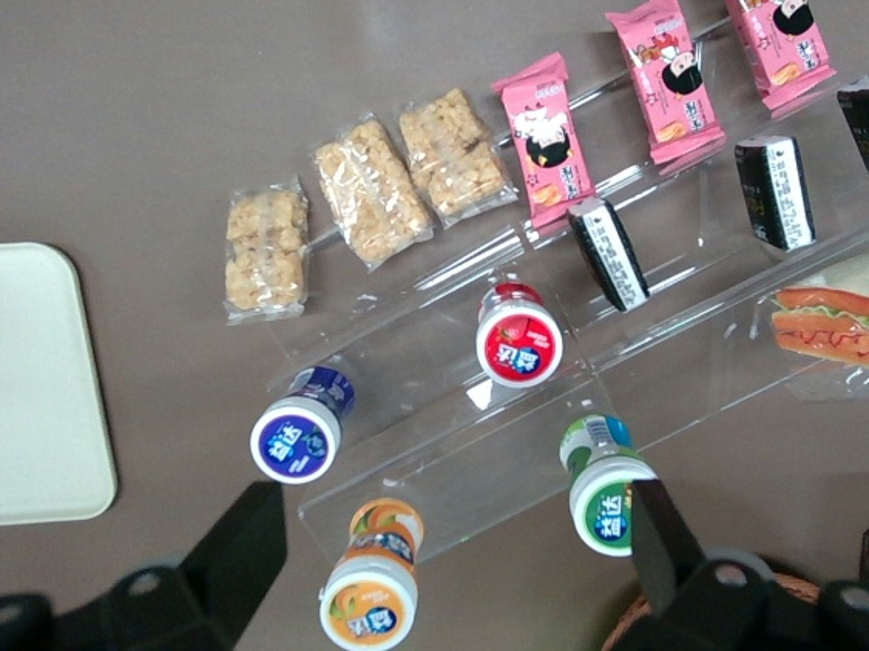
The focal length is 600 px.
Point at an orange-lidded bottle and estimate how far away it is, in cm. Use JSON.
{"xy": [371, 582], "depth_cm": 33.7}
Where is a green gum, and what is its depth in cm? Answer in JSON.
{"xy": [604, 489], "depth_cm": 33.1}
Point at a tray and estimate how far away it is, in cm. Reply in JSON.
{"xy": [47, 374], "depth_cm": 54.1}
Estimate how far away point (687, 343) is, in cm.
55.8
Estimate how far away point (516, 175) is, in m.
0.510
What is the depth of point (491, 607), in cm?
60.5
